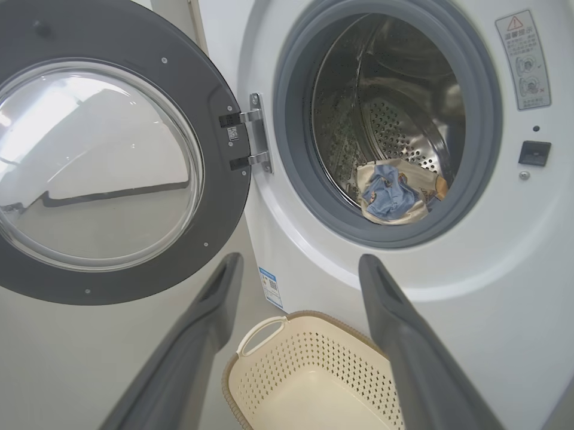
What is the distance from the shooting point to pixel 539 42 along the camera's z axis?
0.241 metres

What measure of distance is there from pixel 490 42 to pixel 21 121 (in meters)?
0.532

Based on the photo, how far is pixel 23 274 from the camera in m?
0.433

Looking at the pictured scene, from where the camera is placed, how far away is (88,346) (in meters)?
0.726

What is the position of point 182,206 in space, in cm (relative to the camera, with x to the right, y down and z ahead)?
(-18.3, -1.4, 50.7)

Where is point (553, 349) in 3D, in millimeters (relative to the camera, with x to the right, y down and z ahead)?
(292, 147, 298)

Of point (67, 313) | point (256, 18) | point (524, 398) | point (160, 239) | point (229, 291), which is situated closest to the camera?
point (229, 291)

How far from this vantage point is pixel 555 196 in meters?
0.263

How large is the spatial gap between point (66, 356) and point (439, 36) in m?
0.966

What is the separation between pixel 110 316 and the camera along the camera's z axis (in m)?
0.820

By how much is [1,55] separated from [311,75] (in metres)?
0.411

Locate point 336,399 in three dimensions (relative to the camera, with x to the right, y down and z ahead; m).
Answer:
(0.095, 0.363, 0.548)

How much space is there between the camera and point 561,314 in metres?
0.281

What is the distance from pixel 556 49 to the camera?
0.234 meters

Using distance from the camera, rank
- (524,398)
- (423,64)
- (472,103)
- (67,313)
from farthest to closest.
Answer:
(67,313)
(423,64)
(524,398)
(472,103)

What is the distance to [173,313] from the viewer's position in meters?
0.820

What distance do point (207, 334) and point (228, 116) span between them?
477 millimetres

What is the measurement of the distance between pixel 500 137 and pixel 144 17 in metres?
0.461

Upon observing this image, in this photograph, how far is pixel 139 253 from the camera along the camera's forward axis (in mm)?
500

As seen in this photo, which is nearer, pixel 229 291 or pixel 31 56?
pixel 229 291

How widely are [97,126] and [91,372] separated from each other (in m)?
0.579

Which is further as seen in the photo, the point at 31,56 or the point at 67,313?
the point at 67,313

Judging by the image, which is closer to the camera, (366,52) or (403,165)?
(403,165)
